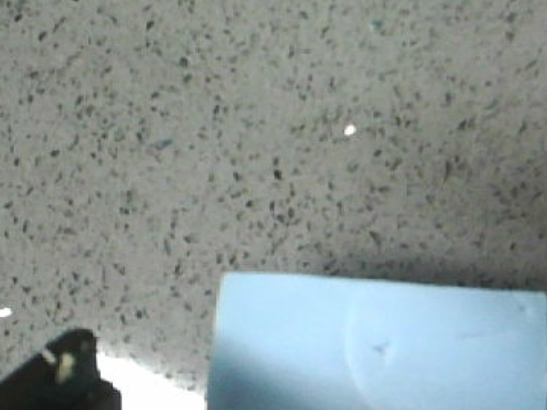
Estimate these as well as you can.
If we only count the gripper's forward direction, how far is the smoother blue block from the fingertips, in centimeters? Tell me briefly.
Still 1.0 centimeters.
Which direction along the image's vertical axis must the gripper shift to point at the smoother blue block? Tell me briefly.
Head down to aim at the smoother blue block.
